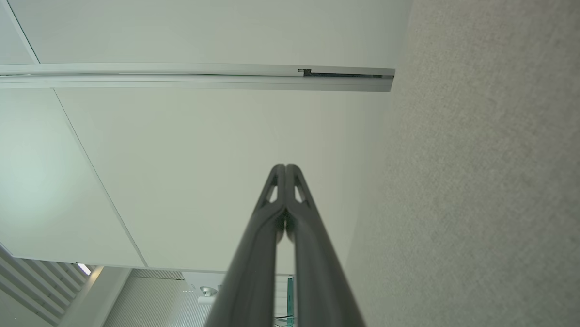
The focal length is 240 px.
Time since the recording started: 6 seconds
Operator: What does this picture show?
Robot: A dark gripper with two closed fingers points into a sideways view of pale panels beside a plain, speckled grey-beige surface.
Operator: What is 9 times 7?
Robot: 63
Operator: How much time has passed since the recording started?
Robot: 6 seconds
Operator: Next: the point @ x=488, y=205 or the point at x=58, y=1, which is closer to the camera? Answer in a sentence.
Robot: In the depth comparison of the point @ x=488, y=205 and the point at x=58, y=1, the closer one is the point @ x=488, y=205.
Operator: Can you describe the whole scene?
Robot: The view looks turned on its side, with large pale panels and a metal-looking strip on the left and a speckled grey-beige surface on the right. A dark two-fingered gripper reaches up from the bottom edge with its tips together. Some slatted shapes and small fixtures can be seen near the lower left.
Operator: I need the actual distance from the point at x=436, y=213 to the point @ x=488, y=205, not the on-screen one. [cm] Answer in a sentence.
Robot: The vector from the point at x=436, y=213 to the point @ x=488, y=205 has a length of 6.2 centimeters.
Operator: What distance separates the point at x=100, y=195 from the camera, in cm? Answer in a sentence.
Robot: Looking through the camera, the point at x=100, y=195 is about 93.0 centimeters away.
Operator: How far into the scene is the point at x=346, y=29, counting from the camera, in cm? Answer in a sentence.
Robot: The point at x=346, y=29 has a depth from the camera of 57.7 centimeters.
